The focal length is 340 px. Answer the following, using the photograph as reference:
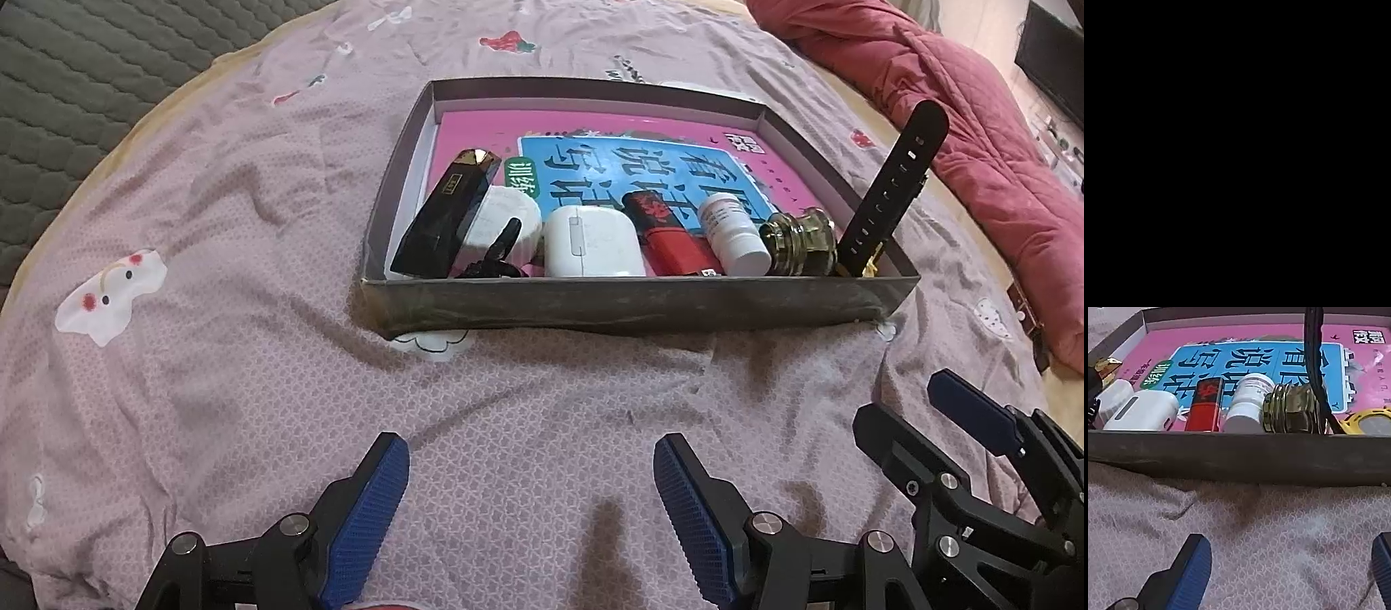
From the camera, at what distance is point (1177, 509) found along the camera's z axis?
0.197 m

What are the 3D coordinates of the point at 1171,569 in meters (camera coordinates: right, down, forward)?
(-0.022, 0.034, 0.100)

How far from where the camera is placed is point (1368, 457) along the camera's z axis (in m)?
0.167

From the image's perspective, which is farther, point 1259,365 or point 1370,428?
point 1259,365

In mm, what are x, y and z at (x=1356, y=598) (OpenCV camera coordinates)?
(53, 67, 142)

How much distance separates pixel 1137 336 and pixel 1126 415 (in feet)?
0.623

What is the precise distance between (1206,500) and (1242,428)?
0.158 feet

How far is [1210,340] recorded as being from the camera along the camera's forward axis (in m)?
0.340

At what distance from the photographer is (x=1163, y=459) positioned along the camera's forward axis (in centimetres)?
20.0

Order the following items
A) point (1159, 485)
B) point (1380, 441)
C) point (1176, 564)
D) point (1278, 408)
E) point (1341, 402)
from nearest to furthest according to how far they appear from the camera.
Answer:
point (1176, 564), point (1380, 441), point (1278, 408), point (1159, 485), point (1341, 402)

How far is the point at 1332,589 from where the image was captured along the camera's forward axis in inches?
5.90

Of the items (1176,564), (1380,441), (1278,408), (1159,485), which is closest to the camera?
(1176,564)

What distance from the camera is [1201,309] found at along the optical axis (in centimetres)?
35.8

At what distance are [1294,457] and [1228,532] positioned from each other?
5.6 centimetres

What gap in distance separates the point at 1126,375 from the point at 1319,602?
0.265m

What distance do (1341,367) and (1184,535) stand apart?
0.614ft

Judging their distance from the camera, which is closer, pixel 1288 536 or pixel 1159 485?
pixel 1288 536

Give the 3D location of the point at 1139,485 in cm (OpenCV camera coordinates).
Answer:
(-6.5, 1.7, 21.0)

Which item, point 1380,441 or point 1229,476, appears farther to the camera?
point 1229,476

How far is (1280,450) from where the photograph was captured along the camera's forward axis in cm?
17.5

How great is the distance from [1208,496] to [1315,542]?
69mm

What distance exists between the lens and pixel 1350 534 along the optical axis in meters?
0.167

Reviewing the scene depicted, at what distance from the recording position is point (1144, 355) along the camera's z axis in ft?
1.107
